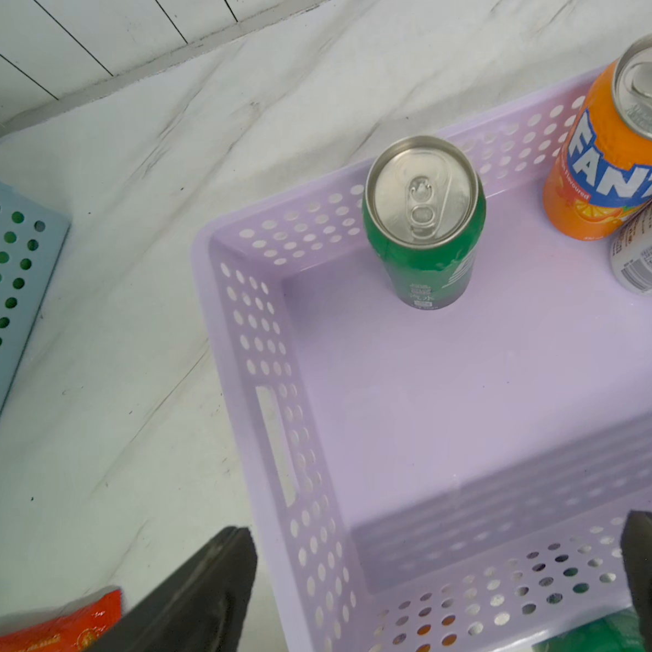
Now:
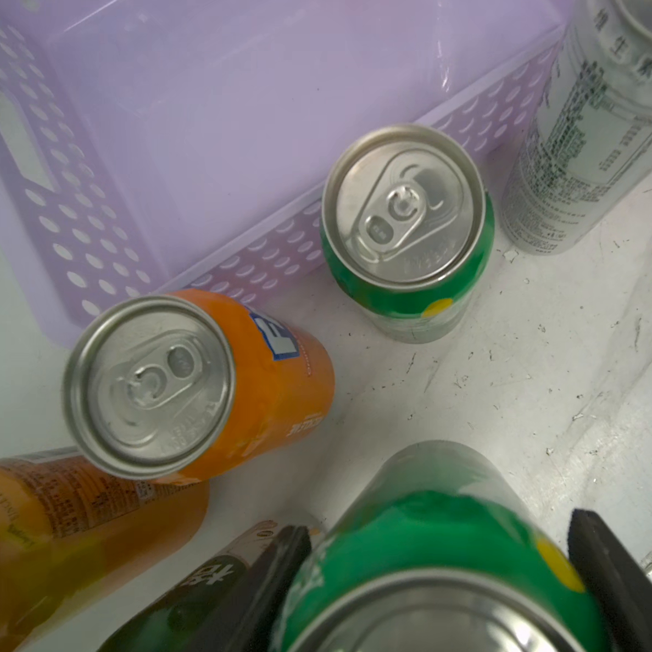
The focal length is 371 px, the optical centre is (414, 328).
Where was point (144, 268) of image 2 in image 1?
[337, 539]
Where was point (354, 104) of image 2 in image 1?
[537, 411]
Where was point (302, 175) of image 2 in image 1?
[479, 467]
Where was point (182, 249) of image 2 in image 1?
[362, 507]
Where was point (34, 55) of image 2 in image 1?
[274, 313]
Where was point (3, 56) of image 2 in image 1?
[266, 348]
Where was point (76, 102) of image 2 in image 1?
[294, 347]
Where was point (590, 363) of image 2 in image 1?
out of view
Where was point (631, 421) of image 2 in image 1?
out of view
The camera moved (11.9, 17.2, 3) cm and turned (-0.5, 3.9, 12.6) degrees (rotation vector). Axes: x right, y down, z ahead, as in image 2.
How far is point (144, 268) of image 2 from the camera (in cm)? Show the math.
Same point in image 1: (337, 539)
Lens distortion: small, but non-square pixels can throw off triangulation
Estimated depth ≈ 21.4 cm
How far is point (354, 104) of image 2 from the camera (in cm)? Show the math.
Same point in image 1: (537, 411)
Lens distortion: small, but non-square pixels can throw off triangulation
Estimated depth ≈ 24.1 cm
